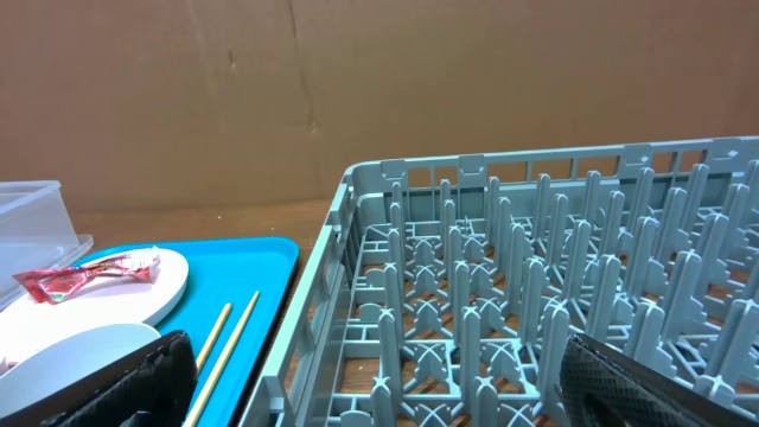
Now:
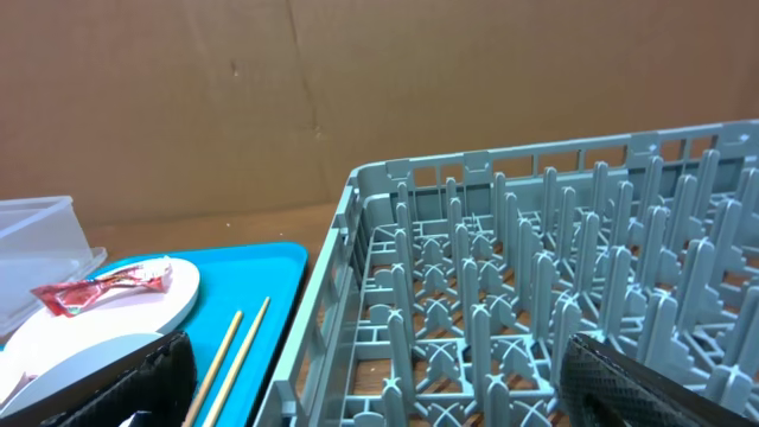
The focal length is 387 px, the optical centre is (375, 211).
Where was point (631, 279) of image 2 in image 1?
[619, 287]
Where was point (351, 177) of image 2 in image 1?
[346, 175]
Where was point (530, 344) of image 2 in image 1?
[518, 348]
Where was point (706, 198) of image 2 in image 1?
[694, 211]
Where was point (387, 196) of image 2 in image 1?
[380, 195]
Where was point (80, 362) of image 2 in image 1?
[62, 350]
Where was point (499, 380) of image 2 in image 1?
[488, 382]
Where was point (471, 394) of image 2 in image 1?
[458, 396]
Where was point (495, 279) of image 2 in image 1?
[485, 282]
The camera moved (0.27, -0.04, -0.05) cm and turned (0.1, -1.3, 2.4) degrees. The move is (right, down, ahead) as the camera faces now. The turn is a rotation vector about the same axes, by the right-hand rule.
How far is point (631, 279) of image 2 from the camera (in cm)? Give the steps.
Same point in image 1: (619, 287)
Lens distortion: small
With the camera's turn undone = (619, 287) rotated by (-0.1, 1.3, -2.4) degrees = (635, 278)
Shift in x = 635 − 631 = 4 px, too small to triangulate
Depth by eye ≈ 35.0 cm
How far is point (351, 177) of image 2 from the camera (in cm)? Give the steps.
Same point in image 1: (346, 175)
Lens distortion: small
With the camera's turn undone = (346, 175) rotated by (-0.1, 1.3, -2.4) degrees = (353, 177)
Shift in x = 353 − 351 = 2 px, too small to triangulate
Depth by eye ≈ 44.2 cm
